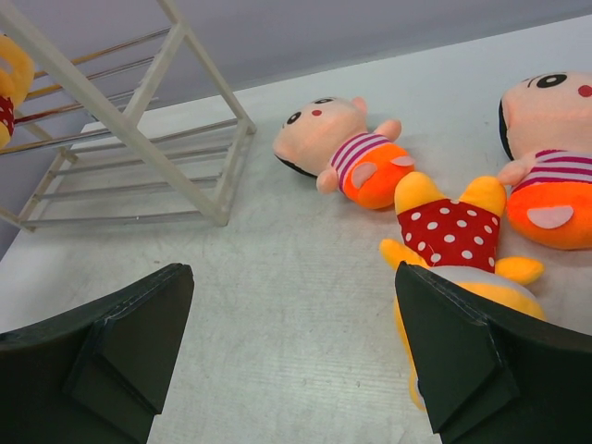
Q1. If a strip of tape covers one side edge of the picture far enough to hide the red dotted dress at (x=449, y=231) but not the toy at (x=326, y=142), which edge is it on: left or right?
A) right
B) left
A1. A)

Q2. To nest the red dotted dress at (x=449, y=231) onto the toy at (x=326, y=142), which horizontal direction must the red dotted dress at (x=449, y=231) move as the camera sees it: left or right?
A) left
B) right
A2. A)

